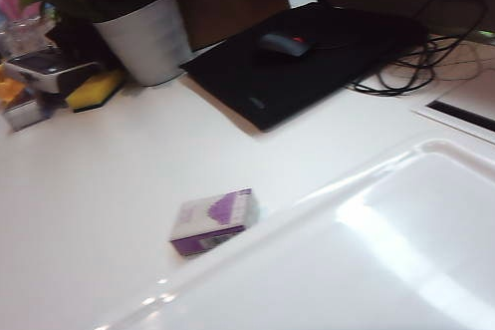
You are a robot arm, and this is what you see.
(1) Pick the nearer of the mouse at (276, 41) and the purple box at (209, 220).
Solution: purple box
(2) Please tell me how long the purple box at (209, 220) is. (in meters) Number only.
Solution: 0.080
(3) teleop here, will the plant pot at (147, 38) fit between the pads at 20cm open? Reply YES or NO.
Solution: YES.
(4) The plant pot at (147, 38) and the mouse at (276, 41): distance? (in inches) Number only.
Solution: 10.3
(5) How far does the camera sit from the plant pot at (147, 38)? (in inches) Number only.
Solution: 31.4
